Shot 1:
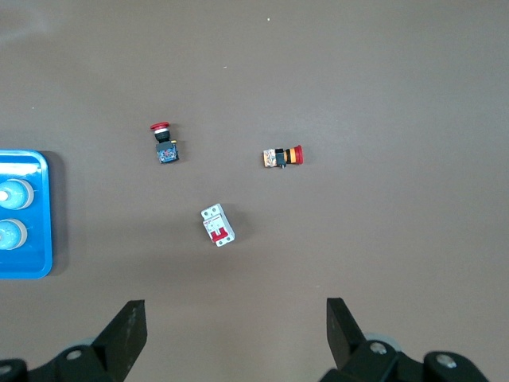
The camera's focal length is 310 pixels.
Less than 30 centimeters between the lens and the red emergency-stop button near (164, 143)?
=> no
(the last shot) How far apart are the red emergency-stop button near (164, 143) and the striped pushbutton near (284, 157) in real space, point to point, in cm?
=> I get 23.8 centimeters.
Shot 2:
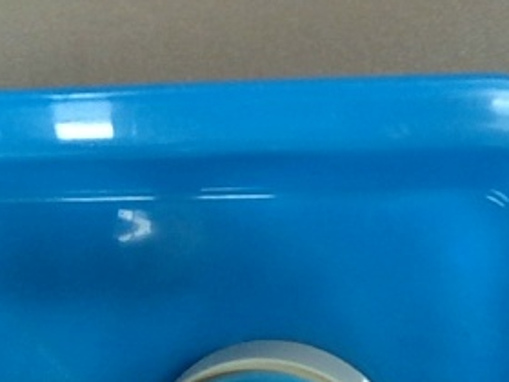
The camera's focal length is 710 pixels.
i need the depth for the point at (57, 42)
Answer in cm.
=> Looks like 17.8 centimeters.
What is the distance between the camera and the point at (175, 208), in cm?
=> That's 17.2 centimeters.
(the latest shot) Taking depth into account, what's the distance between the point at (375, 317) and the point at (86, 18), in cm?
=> About 10.1 centimeters, straight-line.
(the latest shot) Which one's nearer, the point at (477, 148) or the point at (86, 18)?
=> Looks like the point at (477, 148).
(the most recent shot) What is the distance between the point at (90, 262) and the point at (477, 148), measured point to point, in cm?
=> Roughly 9.8 centimeters in a straight line.
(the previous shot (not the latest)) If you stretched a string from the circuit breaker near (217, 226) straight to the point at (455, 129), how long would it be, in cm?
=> Around 52.2 centimeters.
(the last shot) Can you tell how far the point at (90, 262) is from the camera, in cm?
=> It's about 17.7 centimeters away.
